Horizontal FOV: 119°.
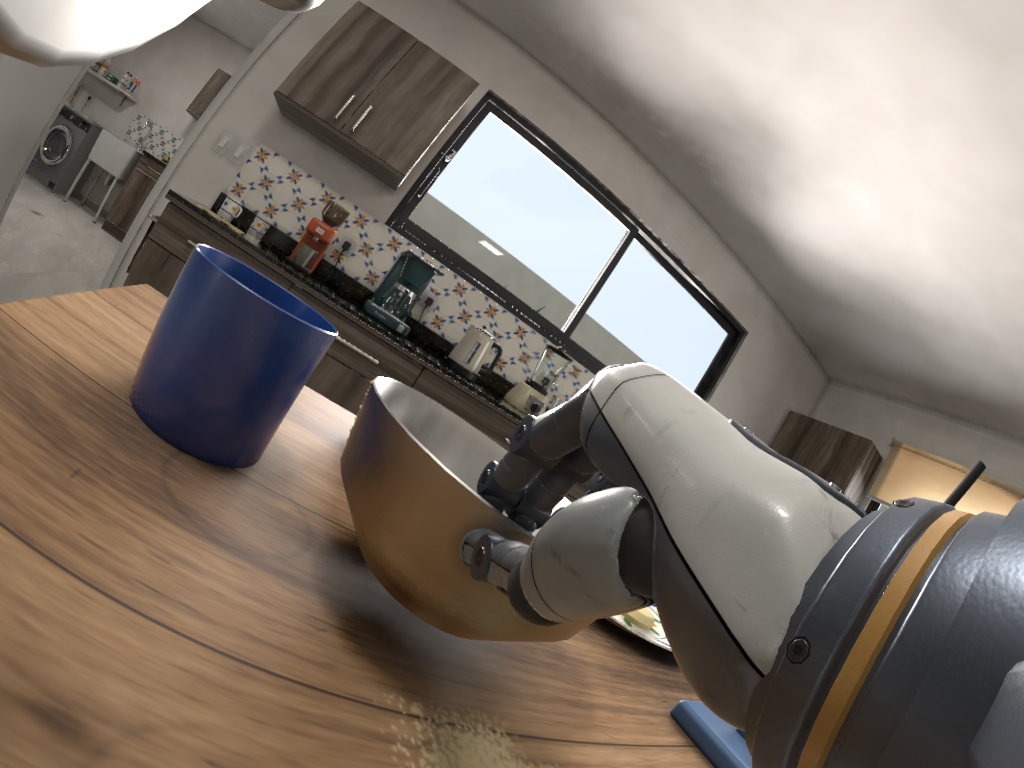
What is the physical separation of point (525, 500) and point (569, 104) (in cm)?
269.8

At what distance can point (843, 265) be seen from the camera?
218.1 centimetres

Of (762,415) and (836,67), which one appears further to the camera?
(762,415)

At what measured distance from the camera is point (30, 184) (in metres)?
2.904

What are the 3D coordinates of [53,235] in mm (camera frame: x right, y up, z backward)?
(-3528, 1143, -2480)

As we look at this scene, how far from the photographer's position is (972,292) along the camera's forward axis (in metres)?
1.522

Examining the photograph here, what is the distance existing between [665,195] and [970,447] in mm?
2700

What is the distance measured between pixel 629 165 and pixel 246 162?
2037 mm

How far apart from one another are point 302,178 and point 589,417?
236.0 centimetres

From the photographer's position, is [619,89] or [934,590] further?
[619,89]

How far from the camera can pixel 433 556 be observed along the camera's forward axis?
19.0 centimetres

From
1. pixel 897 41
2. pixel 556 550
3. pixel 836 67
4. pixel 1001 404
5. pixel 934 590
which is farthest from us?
pixel 1001 404

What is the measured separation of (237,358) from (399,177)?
6.148 feet

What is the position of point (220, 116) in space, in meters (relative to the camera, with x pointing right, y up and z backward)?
(-1.390, 1.276, -1.812)

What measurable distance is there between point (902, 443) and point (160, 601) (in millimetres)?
3898

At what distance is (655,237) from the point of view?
275.4cm

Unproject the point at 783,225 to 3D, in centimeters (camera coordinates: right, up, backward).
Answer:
(146.5, 85.5, -227.8)

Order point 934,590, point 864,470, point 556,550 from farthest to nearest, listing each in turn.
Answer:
point 864,470 > point 556,550 > point 934,590

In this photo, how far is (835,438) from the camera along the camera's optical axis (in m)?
2.978

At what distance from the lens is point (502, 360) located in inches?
101.34

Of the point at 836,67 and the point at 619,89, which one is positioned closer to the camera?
the point at 836,67

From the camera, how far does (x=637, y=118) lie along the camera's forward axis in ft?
7.409

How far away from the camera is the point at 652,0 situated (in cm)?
142.3
